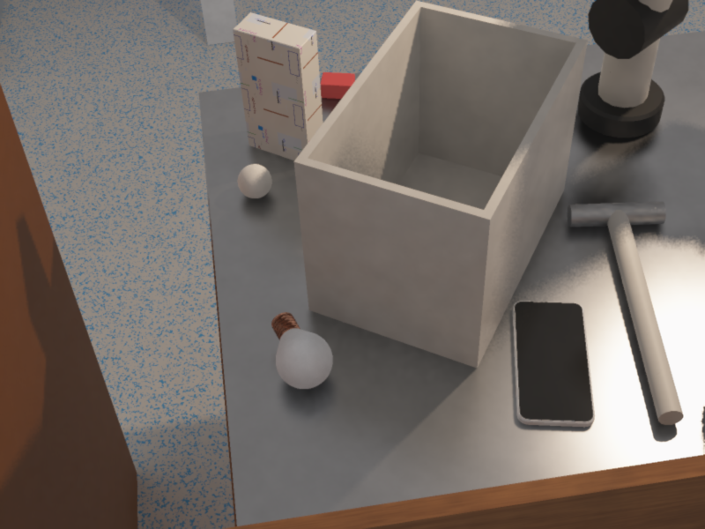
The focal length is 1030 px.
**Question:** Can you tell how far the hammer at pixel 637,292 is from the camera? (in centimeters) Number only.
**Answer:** 112

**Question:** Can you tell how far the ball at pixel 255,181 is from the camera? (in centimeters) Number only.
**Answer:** 125

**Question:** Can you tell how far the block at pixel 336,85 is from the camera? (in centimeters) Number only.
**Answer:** 140

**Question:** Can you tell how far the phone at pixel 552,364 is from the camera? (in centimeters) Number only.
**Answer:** 108

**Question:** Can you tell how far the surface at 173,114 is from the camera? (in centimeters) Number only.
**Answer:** 290

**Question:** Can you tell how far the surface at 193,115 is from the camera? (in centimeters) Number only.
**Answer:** 289

